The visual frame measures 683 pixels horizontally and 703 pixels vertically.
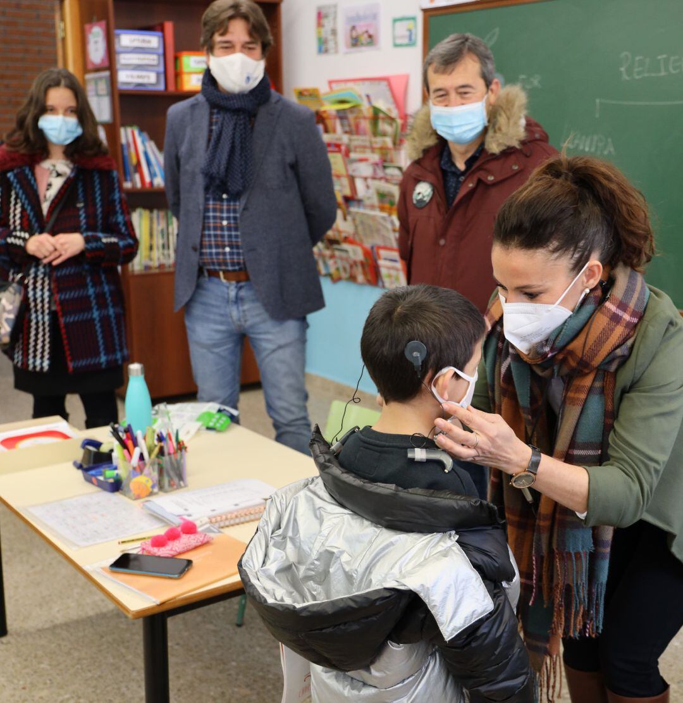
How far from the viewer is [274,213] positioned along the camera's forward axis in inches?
117

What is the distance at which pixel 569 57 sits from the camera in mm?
3326

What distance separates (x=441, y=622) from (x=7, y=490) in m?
1.27

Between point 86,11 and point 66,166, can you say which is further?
point 86,11

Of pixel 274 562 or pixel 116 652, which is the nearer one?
pixel 274 562

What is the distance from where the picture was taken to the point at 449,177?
2.75 m

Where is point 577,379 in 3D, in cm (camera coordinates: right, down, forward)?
(41, 5, 150)

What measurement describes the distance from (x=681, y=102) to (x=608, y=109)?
0.31 m

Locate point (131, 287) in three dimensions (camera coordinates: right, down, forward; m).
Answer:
(-1.12, -0.34, 4.61)

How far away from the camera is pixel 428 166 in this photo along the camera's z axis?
108 inches

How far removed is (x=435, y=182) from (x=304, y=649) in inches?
68.9

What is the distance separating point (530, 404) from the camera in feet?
5.30

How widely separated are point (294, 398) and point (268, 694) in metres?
1.06

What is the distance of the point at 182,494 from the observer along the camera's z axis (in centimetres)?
203

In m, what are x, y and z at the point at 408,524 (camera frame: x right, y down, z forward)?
(0.10, 0.25, 1.27)

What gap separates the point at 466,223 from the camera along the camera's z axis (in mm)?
2631

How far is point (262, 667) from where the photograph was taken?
2451mm

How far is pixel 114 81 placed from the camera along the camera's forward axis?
174 inches

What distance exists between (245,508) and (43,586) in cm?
134

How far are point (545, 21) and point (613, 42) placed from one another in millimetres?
338

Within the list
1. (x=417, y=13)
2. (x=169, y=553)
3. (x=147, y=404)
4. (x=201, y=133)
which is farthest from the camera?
(x=417, y=13)

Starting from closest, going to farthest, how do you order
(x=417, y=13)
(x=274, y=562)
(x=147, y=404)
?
1. (x=274, y=562)
2. (x=147, y=404)
3. (x=417, y=13)

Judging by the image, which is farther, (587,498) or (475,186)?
(475,186)
